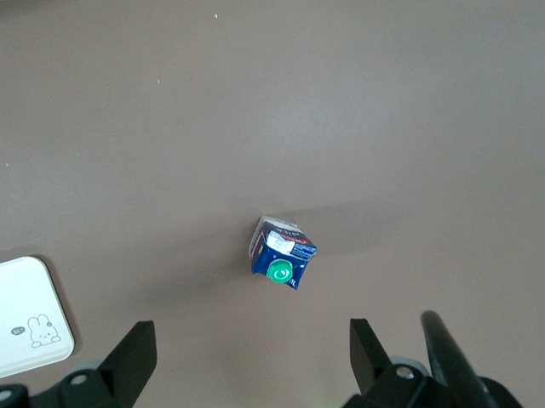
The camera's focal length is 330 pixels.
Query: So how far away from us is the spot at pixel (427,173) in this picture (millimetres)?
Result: 633
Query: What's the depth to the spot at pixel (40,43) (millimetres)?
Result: 593
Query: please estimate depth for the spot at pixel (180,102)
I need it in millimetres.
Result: 610
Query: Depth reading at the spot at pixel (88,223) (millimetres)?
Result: 634
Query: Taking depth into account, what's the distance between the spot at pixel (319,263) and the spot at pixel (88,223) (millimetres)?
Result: 456
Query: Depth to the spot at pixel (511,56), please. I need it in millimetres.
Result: 609
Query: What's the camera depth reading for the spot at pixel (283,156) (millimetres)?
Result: 625
